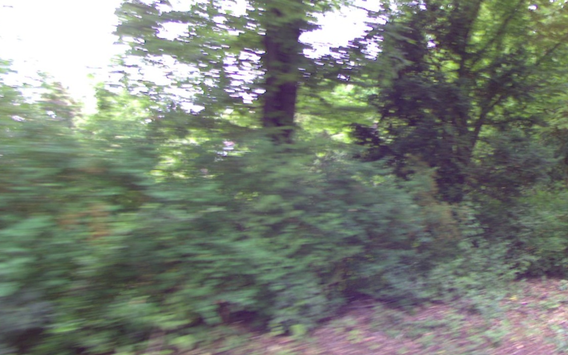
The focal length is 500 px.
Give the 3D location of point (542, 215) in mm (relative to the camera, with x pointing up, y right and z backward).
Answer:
(-625, 4427, -8246)

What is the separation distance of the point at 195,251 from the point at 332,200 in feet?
5.01

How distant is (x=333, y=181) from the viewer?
17.2ft

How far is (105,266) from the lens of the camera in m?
3.76

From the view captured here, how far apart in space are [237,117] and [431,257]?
3432 mm

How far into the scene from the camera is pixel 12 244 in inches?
126

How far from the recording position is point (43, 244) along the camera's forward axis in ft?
11.4

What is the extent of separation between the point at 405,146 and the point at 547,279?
310 cm

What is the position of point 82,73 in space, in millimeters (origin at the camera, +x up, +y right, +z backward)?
(1507, -3053, -7912)

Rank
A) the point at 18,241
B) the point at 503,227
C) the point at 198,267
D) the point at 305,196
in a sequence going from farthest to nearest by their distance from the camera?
the point at 503,227 > the point at 305,196 > the point at 198,267 > the point at 18,241

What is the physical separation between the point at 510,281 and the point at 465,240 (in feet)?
2.97

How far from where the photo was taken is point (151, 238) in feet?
13.8

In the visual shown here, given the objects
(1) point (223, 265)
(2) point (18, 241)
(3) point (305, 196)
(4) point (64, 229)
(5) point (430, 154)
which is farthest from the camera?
(5) point (430, 154)

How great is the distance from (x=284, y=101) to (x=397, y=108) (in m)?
2.34

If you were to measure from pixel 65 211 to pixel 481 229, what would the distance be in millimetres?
6439

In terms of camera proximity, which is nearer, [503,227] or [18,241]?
[18,241]

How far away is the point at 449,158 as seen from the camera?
9.29m

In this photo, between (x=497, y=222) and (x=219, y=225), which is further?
(x=497, y=222)

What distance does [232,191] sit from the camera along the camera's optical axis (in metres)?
5.68

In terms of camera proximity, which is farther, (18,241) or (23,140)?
(23,140)

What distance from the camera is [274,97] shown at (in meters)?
7.07

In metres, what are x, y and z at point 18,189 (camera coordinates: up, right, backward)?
(-0.09, -1.91, -3.75)

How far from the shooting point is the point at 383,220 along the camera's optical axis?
216 inches
